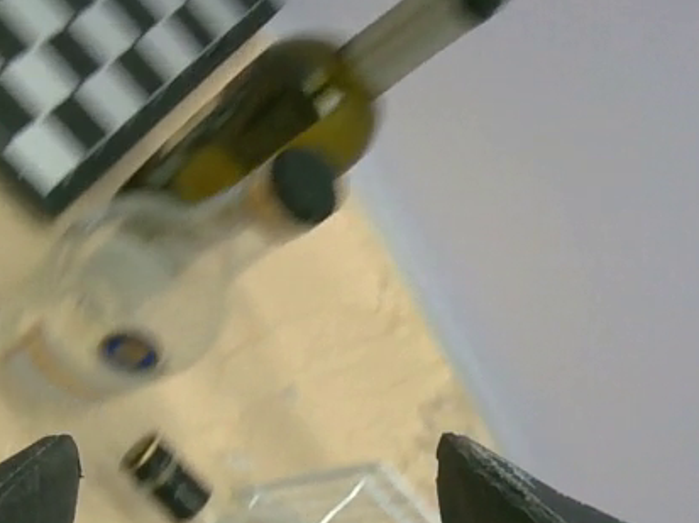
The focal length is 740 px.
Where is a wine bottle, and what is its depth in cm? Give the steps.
Pixel: (300, 99)
Endpoints: (279, 42), (372, 138)
Apparent size = sqrt((372 - 279)^2 + (138 - 42)^2) = 134 px
Real size ≈ 6.6 cm
Depth = focal length * real size / apparent size = 740 * 6.6 / 134 = 36.4 cm
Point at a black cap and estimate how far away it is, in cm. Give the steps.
Pixel: (300, 171)
Endpoints: (300, 150), (309, 225)
Apparent size = sqrt((309 - 300)^2 + (225 - 150)^2) = 76 px
Real size ≈ 2.7 cm
Depth = focal length * real size / apparent size = 740 * 2.7 / 76 = 26.3 cm
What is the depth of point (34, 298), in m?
0.456
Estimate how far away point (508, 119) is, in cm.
56.2
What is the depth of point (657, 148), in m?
0.509
